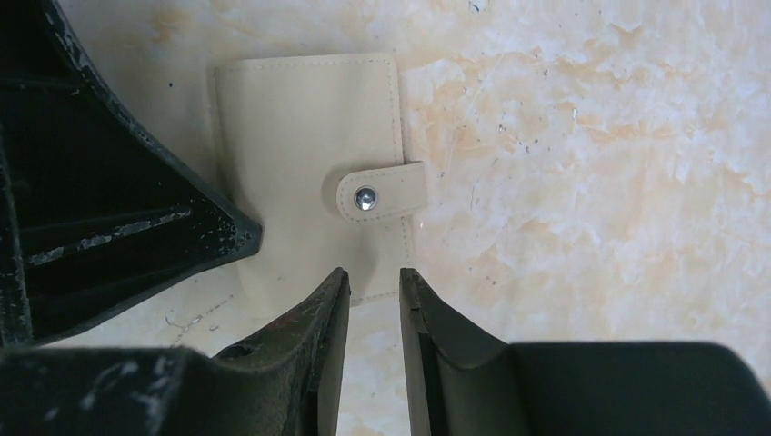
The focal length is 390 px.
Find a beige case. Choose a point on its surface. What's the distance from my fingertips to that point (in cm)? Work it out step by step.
Where the fingertips would meet: pixel (375, 275), depth ≈ 14.9 cm
Beige case: pixel (309, 108), depth ≈ 15.7 cm
Forward = object depth - fingertip depth = 15.7 - 14.9 = 0.8 cm
Right of the fingertips ≈ -2.6 cm
Down from the fingertips ≈ -6.5 cm
Straight-line distance = √(forward² + right² + down²) = √(0.8² + (-2.6)² + (-6.5)²) = 7.0 cm
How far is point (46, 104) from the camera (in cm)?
8.7
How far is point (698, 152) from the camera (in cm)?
26.9
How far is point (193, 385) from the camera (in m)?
0.04
